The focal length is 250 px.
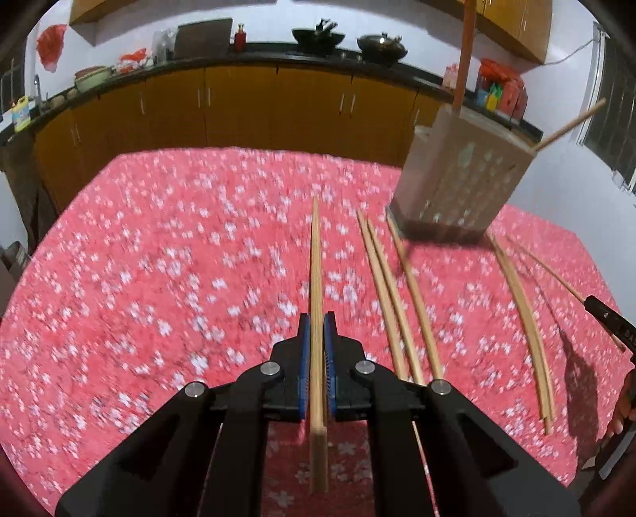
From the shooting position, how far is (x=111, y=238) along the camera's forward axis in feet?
0.612

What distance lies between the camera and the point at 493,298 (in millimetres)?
208

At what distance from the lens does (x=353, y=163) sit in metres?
0.347

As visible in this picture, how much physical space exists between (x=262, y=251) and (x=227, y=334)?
0.081 m

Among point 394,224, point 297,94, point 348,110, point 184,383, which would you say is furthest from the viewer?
point 348,110

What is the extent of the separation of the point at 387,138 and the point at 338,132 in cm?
28.7

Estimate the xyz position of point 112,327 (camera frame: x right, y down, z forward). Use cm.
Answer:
(-15.6, 5.2, 13.2)

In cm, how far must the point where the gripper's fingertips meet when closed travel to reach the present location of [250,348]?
5.3

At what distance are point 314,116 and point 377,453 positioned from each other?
4.457 feet

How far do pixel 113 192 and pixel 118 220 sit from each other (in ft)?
0.252

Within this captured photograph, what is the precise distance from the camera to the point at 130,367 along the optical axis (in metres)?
0.118

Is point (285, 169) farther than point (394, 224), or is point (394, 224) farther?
point (285, 169)

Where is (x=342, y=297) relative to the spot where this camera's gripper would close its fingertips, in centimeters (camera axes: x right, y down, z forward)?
(2.0, -0.5, 5.7)

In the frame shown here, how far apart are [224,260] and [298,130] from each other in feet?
4.017

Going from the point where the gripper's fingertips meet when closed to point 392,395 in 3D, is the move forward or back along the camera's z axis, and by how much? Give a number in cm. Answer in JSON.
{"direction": "back", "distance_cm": 6.8}

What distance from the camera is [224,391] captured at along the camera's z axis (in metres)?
0.068

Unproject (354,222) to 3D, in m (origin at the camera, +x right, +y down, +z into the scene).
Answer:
(0.039, -0.038, 0.253)

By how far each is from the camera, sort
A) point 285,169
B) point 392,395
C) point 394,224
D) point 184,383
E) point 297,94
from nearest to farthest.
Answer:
point 392,395
point 184,383
point 394,224
point 285,169
point 297,94

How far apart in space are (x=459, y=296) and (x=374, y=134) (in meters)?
1.283

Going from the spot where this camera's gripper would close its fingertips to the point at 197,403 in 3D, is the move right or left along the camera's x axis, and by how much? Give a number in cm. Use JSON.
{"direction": "left", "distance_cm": 3.4}

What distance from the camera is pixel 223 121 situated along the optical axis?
1.106 metres

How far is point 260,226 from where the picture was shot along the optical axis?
0.747 ft

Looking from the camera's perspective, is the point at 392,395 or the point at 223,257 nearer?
the point at 392,395

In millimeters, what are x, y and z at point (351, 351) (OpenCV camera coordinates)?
(13, 35, 87)

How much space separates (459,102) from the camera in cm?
13.5

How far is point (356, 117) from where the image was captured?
1157mm

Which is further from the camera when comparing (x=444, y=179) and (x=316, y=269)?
(x=444, y=179)
